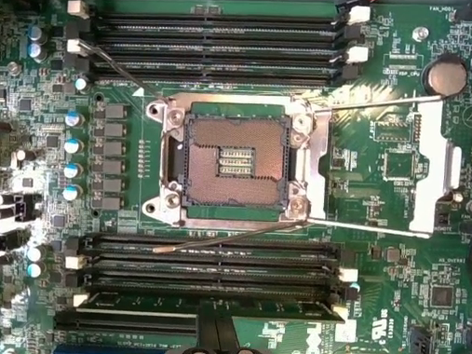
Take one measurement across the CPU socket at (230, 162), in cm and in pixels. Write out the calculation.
Actual size ≈ 8.6 cm
Opposite edges: (161, 159), (318, 166)
Apparent size = sqrt((318 - 161)^2 + (166 - 159)^2) = 157 px
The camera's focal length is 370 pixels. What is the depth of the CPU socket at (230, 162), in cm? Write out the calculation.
Distance from the camera = focal length * actual size / apparent size = 370 * 8.6 / 157 = 20.3 cm
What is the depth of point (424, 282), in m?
0.207
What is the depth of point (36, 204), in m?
0.215
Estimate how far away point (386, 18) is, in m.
0.202
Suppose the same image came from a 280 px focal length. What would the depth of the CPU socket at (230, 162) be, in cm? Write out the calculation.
Distance from the camera = focal length * actual size / apparent size = 280 * 8.6 / 157 = 15.3 cm
